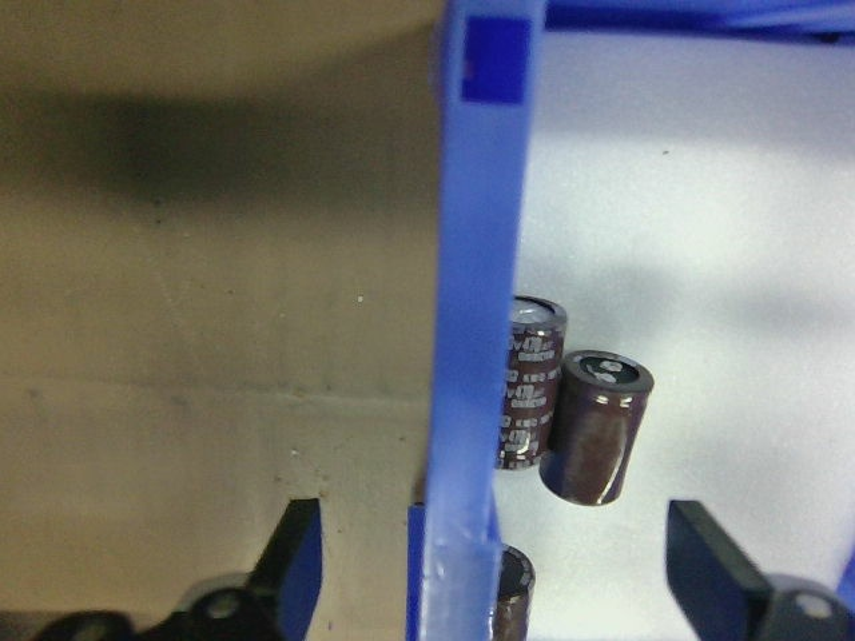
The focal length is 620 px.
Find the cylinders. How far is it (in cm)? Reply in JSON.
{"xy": [595, 428], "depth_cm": 21.8}
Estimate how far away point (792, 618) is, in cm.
10.2
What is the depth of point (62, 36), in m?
0.197
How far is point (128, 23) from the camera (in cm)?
19.6
